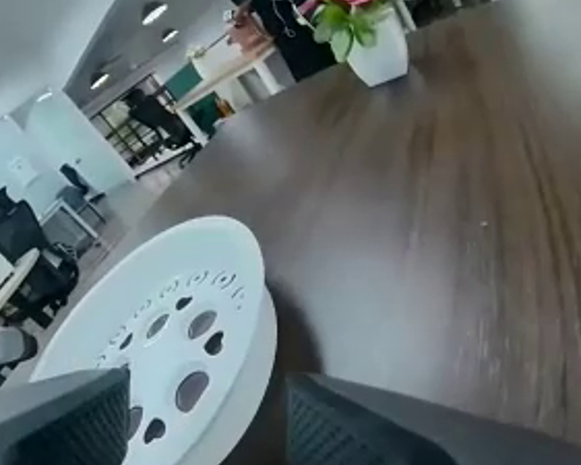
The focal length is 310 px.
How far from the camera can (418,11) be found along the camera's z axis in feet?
10.305

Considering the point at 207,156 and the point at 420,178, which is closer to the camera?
the point at 420,178

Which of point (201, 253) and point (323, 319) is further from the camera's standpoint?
point (201, 253)

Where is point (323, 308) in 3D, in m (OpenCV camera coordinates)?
(0.019, 0.043, 0.179)

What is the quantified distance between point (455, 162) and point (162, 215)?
1.328ft

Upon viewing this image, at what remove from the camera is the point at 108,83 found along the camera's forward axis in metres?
4.233

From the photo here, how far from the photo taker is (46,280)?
1.588m

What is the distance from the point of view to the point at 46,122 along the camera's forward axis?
3736mm

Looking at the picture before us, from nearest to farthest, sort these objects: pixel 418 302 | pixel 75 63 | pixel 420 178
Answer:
pixel 418 302 → pixel 420 178 → pixel 75 63

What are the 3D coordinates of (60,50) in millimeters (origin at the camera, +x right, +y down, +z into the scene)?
(-3187, -2702, 3306)

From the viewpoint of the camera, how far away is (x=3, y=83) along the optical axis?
3.173m

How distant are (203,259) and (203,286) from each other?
2.2 cm

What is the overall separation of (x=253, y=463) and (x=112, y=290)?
0.183 metres

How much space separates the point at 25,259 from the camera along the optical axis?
116.6 centimetres

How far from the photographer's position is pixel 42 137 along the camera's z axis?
3701mm

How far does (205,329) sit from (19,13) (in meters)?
5.581

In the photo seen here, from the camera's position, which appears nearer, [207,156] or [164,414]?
[164,414]

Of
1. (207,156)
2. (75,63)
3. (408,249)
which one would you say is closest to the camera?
(408,249)

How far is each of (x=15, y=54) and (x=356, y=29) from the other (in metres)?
5.794

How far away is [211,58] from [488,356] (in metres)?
2.599

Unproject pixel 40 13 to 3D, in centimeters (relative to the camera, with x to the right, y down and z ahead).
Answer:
(-323.6, -307.7, 280.8)

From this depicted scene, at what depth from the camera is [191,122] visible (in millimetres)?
2407

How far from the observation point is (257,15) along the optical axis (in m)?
1.869
